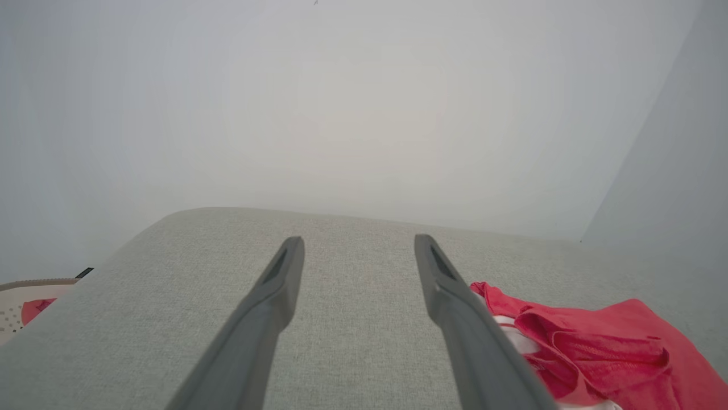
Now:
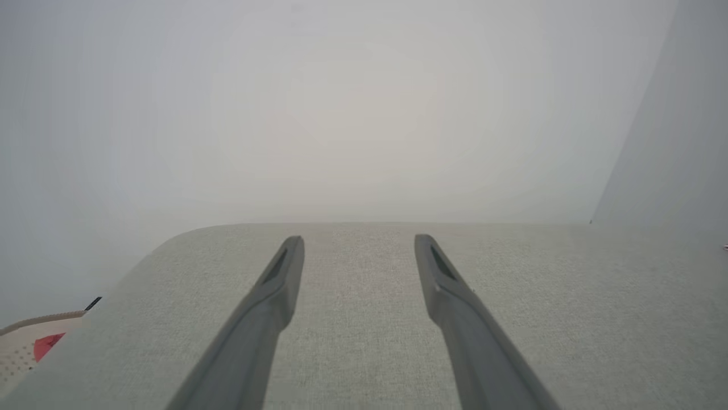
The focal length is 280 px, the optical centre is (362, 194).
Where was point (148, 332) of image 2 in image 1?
[147, 299]
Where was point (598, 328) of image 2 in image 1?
hidden
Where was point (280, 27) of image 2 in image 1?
[300, 18]
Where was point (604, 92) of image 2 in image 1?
[606, 117]
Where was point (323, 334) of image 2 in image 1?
[317, 316]
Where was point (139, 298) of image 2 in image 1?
[138, 267]
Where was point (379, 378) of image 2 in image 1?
[368, 361]
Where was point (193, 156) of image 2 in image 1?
[200, 136]
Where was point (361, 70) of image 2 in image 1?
[374, 69]
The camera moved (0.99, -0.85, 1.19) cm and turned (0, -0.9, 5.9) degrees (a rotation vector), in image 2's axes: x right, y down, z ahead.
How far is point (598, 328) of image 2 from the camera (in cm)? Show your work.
In image 1: hidden, so can't triangulate
Estimated depth: about 25.9 cm
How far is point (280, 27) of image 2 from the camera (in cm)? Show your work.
In image 1: (300, 18)
Lens distortion: small
Without the rotation = (300, 18) rotated by (0, 0.9, -5.9) degrees = (287, 26)
Parallax in x = 287 - 280 = 7 px, too small to triangulate
Estimated depth: about 48.9 cm
